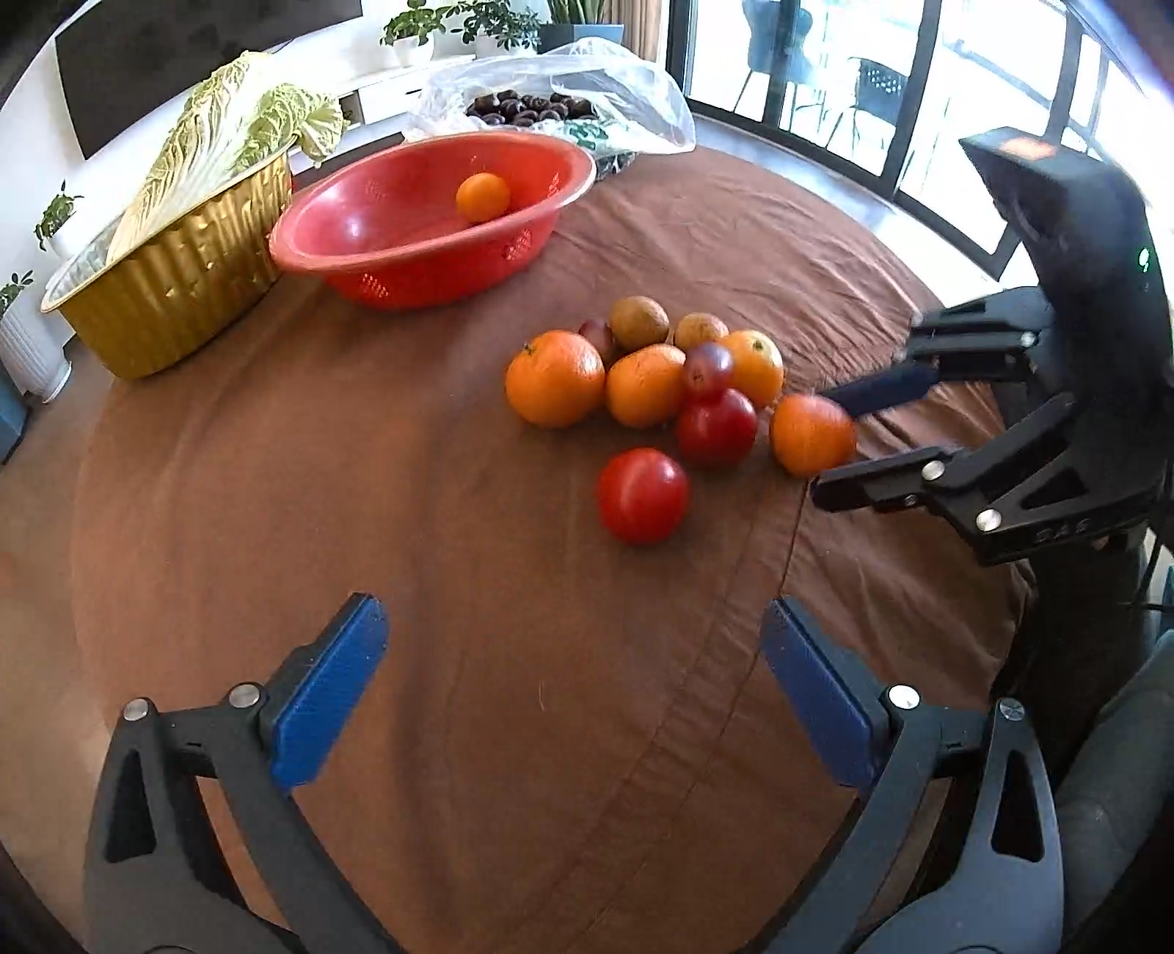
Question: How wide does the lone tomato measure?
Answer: Looks like 32 mm.

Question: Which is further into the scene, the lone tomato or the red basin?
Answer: Farther: the red basin

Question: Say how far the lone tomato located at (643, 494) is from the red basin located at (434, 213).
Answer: Approximately 275 mm.

